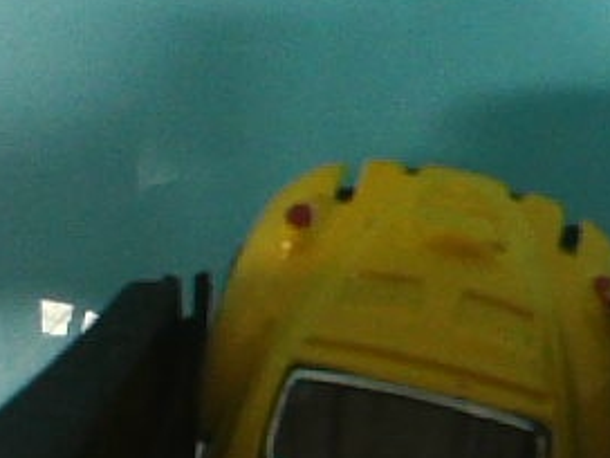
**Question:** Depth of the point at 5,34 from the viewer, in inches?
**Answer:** 6 inches

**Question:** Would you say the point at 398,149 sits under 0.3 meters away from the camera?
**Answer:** Yes

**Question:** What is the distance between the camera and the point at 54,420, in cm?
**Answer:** 9 centimeters

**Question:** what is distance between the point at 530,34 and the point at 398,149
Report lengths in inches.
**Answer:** 1 inch

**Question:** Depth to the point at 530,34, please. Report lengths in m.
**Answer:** 0.15 meters

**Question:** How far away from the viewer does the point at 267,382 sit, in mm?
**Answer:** 104 millimeters

